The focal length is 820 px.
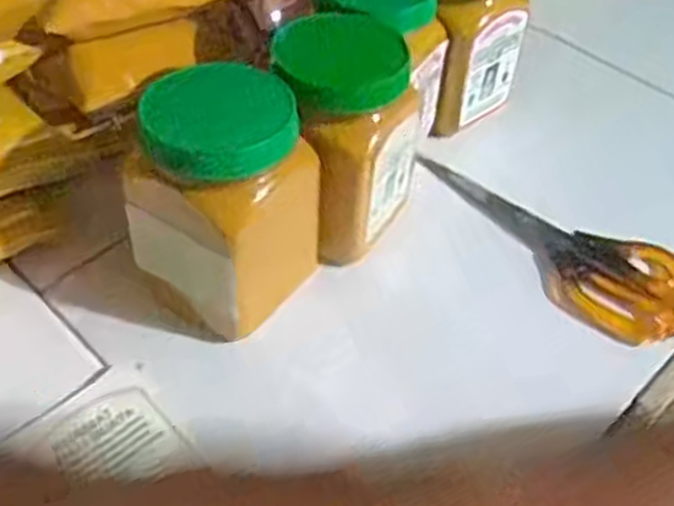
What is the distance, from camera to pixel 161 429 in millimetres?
345

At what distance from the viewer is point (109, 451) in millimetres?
337

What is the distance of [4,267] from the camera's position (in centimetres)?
40.5

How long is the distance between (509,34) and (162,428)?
0.967 ft

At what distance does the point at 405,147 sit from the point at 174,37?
0.449 ft

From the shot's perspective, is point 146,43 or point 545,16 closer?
point 146,43

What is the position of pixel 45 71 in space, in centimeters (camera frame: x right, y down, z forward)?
(-13.8, -8.6, 39.5)

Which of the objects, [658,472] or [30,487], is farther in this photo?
[658,472]

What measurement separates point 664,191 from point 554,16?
0.230m

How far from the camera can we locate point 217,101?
1.100 feet

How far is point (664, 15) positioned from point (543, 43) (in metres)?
0.135

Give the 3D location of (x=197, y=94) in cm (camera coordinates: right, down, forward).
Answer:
(-5.6, -6.4, 33.2)

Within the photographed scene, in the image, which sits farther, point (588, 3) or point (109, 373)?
point (588, 3)

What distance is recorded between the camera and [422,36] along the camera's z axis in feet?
1.399

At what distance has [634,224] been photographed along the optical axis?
590 mm

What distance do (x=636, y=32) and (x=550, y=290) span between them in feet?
1.245

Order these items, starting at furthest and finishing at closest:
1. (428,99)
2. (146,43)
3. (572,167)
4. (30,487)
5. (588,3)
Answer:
(588,3), (572,167), (428,99), (146,43), (30,487)

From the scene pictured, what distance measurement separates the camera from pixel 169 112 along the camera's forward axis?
1.077 ft

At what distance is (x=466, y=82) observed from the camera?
1.537 ft

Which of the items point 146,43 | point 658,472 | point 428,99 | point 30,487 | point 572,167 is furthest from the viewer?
point 572,167

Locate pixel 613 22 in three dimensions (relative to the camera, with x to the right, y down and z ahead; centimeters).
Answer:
(24.1, -20.1, 69.8)

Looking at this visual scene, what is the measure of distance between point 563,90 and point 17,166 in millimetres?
398

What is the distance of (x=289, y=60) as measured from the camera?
36.6 centimetres
